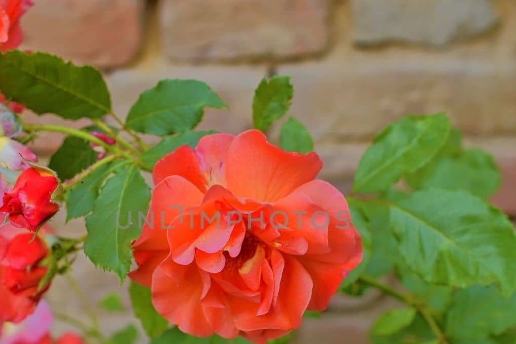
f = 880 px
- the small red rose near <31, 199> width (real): 0.023m
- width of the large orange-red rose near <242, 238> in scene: 0.082m
